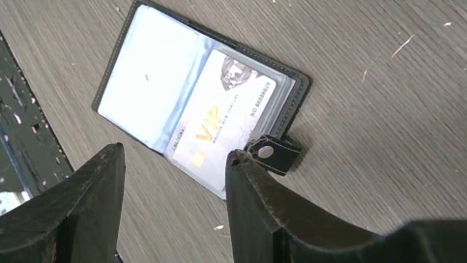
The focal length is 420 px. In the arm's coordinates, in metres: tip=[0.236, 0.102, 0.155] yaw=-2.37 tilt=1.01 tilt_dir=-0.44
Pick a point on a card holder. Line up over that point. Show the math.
Card holder: at (199, 95)
Where the gripper would land: (268, 145)
Offset right in the picture ~ -0.057 m
Offset up in the picture ~ 0.033 m
Picture right, in the arm's axes = (cos(yaw), sin(yaw)) = (cos(-2.37), sin(-2.37)) = (-0.717, -0.697)
Picture up, in the arm's axes = (-sin(yaw), cos(yaw)) = (0.697, -0.717)
Move = offset right * picture right + offset up * picture up = -0.057 * (-0.717, -0.697) + 0.033 * (0.697, -0.717) = (0.064, 0.016) m
Target = tip + move = (0.236, 0.102) + (0.064, 0.016) = (0.300, 0.118) m
Length of the move = sqrt(0.064**2 + 0.016**2) = 0.066 m
Already lined up (within 0.02 m)? 0.066 >= 0.02, so no
